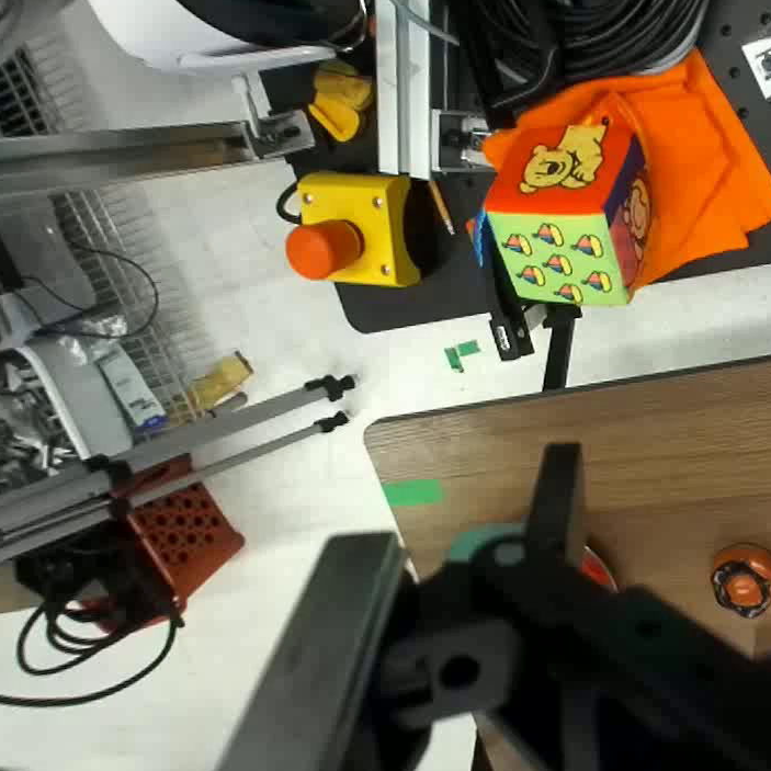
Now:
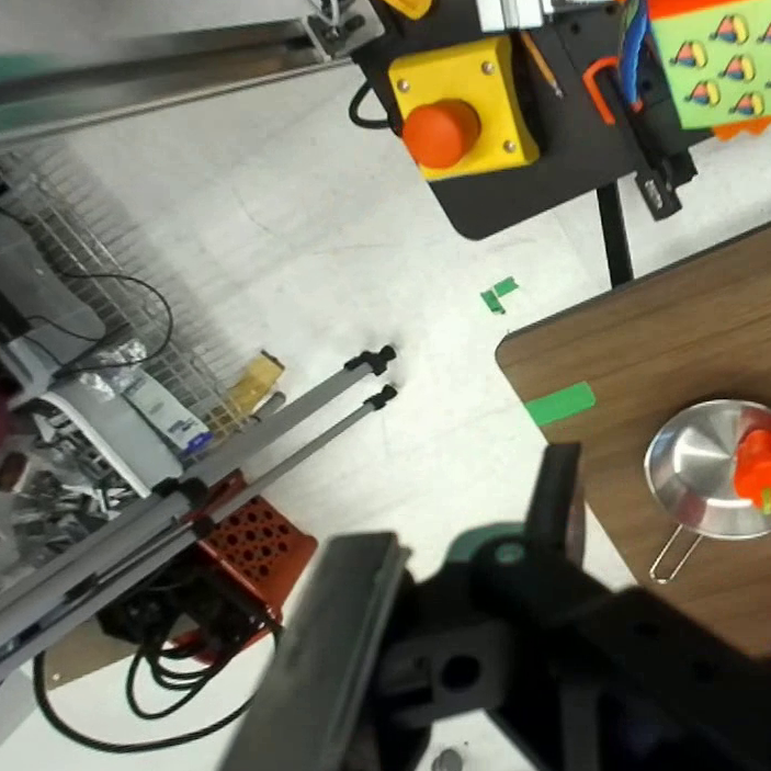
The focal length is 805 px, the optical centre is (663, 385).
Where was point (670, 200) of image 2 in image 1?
[518, 345]
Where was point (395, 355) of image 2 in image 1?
[353, 386]
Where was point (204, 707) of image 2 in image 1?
[92, 674]
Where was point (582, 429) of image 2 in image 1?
[427, 520]
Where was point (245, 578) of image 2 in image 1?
[161, 561]
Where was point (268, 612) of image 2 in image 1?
[174, 599]
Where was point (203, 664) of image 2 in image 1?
[102, 632]
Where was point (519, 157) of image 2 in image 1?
[392, 280]
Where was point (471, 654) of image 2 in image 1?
on the gripper
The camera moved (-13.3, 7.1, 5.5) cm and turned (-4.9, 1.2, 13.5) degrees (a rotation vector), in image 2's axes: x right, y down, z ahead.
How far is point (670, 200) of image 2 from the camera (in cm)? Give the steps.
Same point in image 1: (518, 345)
Lens distortion: small
Without the rotation = (518, 345) rotated by (4.9, -1.2, -13.5) degrees = (486, 313)
Parallax in x = 486 - 670 = -184 px
Pixels from centre = 486 - 663 = -177 px
Depth = (focal length · move right - pixels from centre · move ahead) / parallax = (805 · (-13.3) - (-177) · 5.5) / (-184) = (-10706.5 - (-973.5)) / (-184) = -9733 / (-184) = 52.9 cm
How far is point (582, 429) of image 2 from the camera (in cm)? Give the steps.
Same point in image 1: (427, 520)
Lens distortion: small
Without the rotation = (427, 520) rotated by (4.9, -1.2, -13.5) degrees = (442, 504)
Parallax in x = 442 - 582 = -140 px
Pixels from centre = 442 - 663 = -221 px
Depth = (focal length · move right - pixels from centre · move ahead) / parallax = (805 · (-13.3) - (-221) · 5.5) / (-140) = (-10706.5 - (-1215.5)) / (-140) = -9491 / (-140) = 67.8 cm
